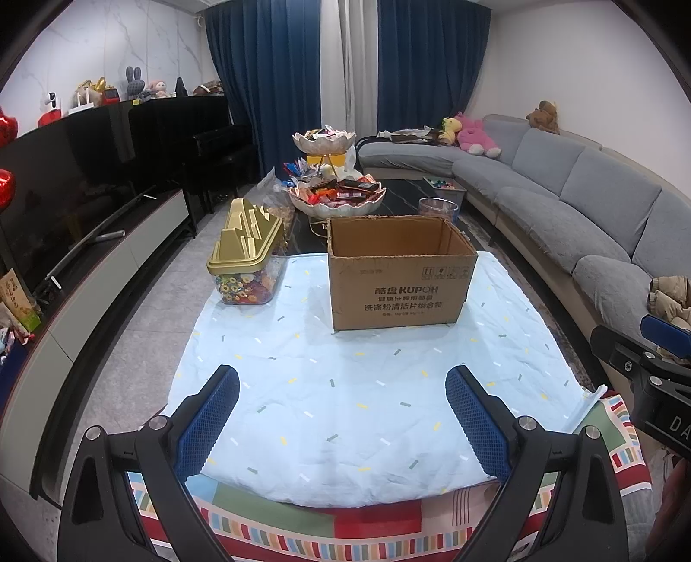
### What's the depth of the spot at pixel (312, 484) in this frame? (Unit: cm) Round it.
27 centimetres or so.

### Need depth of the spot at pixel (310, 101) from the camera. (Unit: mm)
I'd estimate 2131 millimetres.

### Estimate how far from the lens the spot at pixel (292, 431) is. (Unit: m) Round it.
Around 0.33 metres.

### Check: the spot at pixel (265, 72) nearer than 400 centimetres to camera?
Yes.

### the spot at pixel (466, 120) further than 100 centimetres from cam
Yes.

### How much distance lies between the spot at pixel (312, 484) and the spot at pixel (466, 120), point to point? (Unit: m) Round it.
approx 3.08 metres

